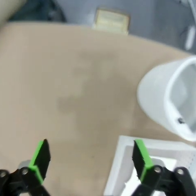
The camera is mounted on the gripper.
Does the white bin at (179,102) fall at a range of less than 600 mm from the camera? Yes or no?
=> Yes.
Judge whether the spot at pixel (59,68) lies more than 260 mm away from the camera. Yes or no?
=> Yes.
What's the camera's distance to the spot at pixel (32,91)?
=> 323 mm.
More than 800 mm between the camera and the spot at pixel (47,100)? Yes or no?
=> No.
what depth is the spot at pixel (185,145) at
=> 310 mm.
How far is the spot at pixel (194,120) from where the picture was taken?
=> 262 mm.
